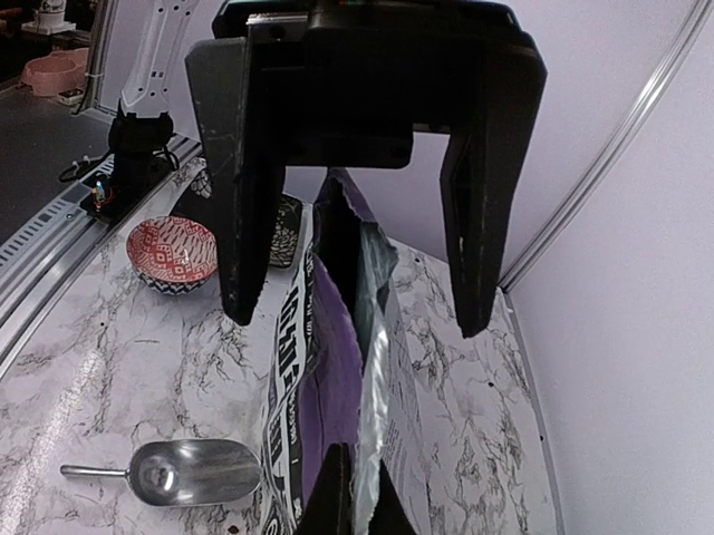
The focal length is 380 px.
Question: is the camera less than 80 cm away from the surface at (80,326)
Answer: Yes.

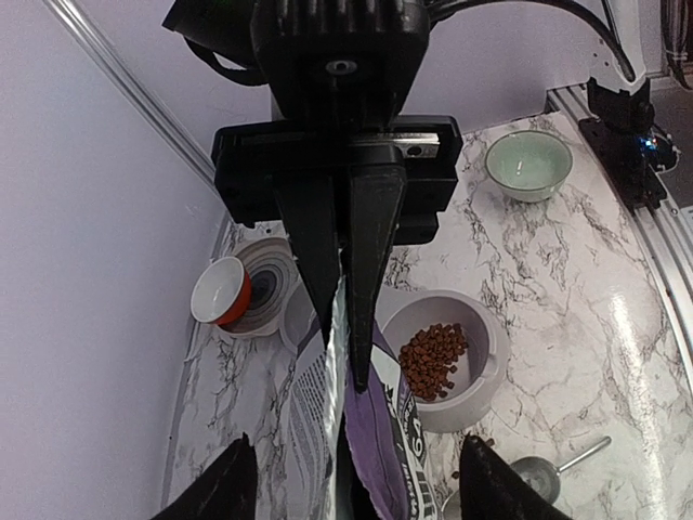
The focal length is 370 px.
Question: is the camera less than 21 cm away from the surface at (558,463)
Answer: No.

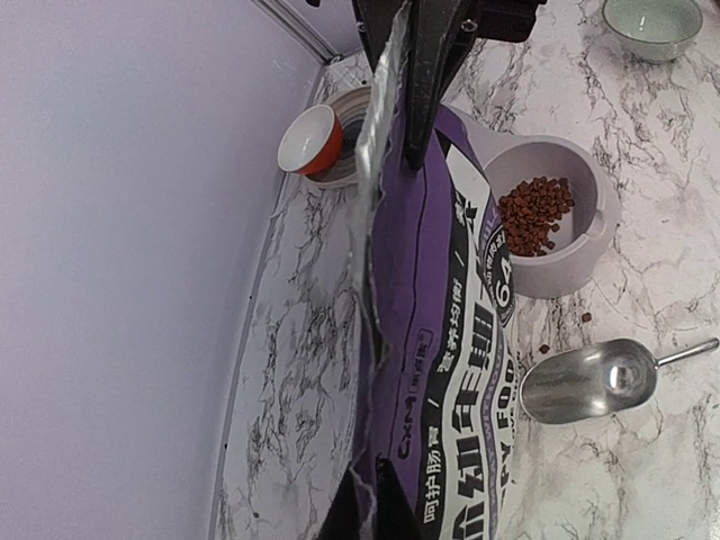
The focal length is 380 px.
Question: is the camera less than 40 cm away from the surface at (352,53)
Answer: No.

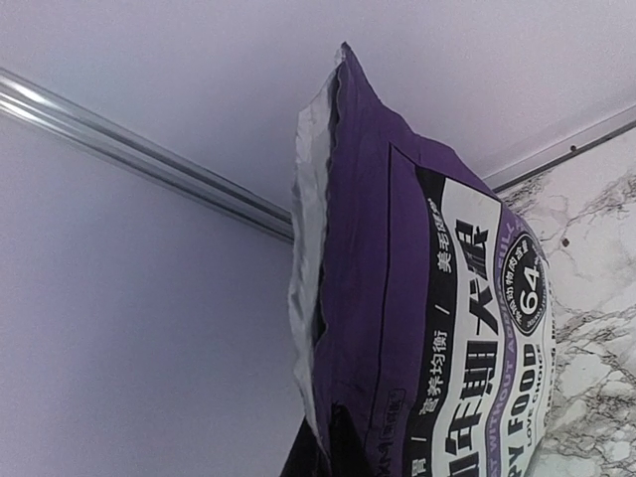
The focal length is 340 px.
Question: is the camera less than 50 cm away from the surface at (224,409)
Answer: Yes.

